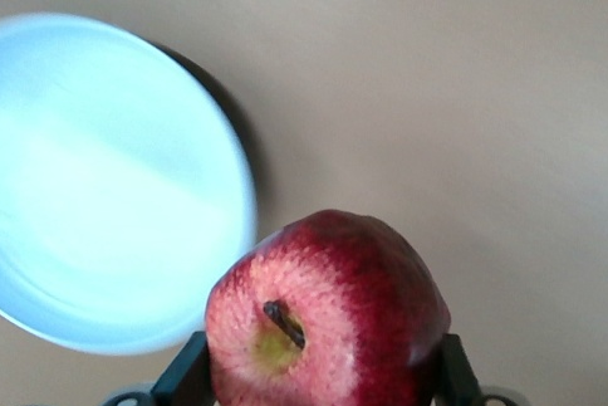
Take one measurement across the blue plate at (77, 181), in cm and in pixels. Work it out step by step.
Actual span ~ 19.9 cm
Edges: (103, 24), (103, 353)
Span in pixels = 353 - 24 = 329 px
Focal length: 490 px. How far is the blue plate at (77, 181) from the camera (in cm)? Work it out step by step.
Distance = focal length * actual span / span in pixels = 490 * 19.9 / 329 = 29.6 cm
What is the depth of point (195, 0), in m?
0.27
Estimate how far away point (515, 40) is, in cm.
26.4
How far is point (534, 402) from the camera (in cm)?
32.2
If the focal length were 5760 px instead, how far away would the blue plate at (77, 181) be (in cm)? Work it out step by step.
Distance = focal length * actual span / span in pixels = 5760 * 19.9 / 329 = 348.4 cm
